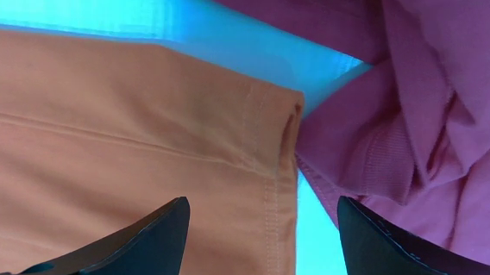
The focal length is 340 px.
<question>After spinning the image a half circle, would the orange cloth at (105, 128) lie right or left of centre?</question>
<answer>right</answer>
<question>If the orange cloth at (105, 128) were knocked straight sideways toward the closer of the photo's left and right edges, which edge would it head for, right or left?</question>
<answer>left</answer>
